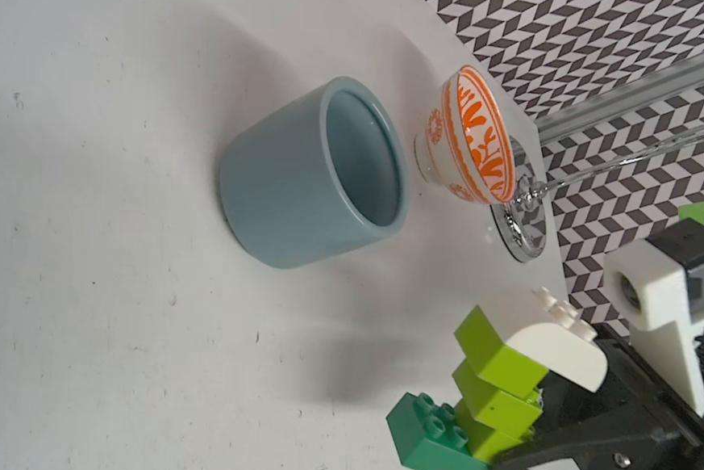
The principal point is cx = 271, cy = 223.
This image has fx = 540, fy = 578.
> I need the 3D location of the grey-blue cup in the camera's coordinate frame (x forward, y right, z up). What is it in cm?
[24.4, -0.3, 4.0]
